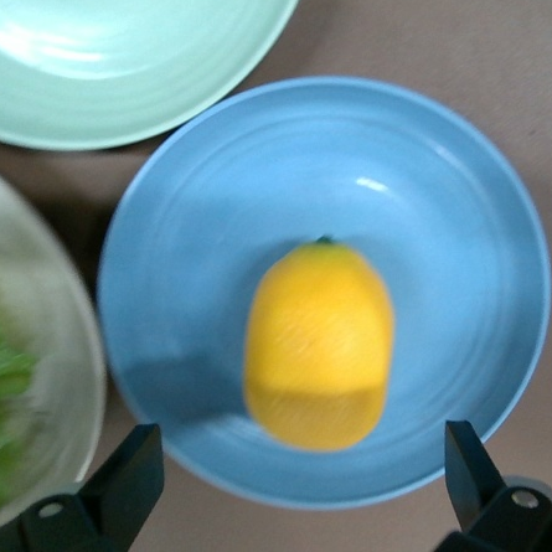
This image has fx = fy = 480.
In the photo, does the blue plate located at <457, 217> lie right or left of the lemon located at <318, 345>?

Right

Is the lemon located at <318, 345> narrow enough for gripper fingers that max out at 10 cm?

Yes

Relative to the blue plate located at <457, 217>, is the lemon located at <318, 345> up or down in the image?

Down

